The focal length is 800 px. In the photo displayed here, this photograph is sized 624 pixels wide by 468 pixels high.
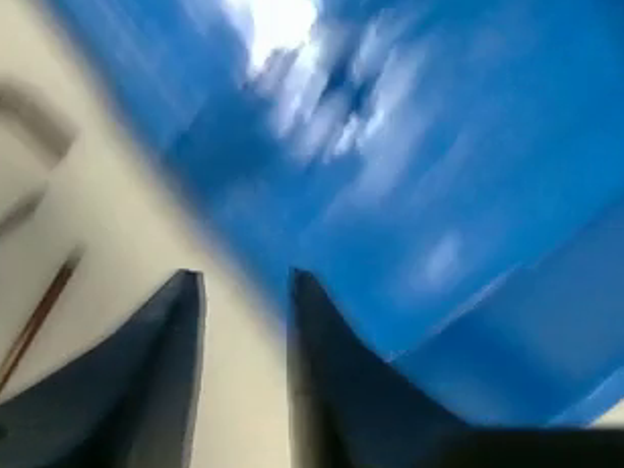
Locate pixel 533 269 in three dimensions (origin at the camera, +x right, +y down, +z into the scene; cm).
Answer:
(10.6, 1.7, 38.8)

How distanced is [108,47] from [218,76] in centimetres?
6.6

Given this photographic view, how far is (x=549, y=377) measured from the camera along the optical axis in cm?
31.4

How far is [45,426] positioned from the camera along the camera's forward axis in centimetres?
7.7

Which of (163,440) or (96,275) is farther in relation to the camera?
(96,275)

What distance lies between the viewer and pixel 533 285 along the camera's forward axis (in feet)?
1.232

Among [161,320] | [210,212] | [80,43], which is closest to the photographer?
[161,320]

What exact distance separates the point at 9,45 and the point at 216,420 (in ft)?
0.649

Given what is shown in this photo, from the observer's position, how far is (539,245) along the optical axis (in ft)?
1.300

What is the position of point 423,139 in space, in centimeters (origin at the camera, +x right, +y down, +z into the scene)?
(5.2, -4.5, 37.5)

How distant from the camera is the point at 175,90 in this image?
34.9 cm

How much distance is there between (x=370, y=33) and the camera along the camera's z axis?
255mm

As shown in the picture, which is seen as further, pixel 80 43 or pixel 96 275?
pixel 96 275

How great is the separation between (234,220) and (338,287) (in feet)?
0.289

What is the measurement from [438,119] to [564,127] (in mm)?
64

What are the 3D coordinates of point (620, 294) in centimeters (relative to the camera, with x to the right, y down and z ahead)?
(12.6, 2.4, 33.2)

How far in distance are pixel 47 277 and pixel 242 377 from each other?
0.103m

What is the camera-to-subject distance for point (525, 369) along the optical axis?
32.6 centimetres

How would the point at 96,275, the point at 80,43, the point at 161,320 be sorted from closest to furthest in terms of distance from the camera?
the point at 161,320 → the point at 80,43 → the point at 96,275

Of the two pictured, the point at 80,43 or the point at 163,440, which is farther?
the point at 80,43

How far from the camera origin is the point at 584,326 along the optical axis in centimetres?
32.7

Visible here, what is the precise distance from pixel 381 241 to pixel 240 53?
11.0 cm

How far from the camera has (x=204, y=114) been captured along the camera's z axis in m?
0.298
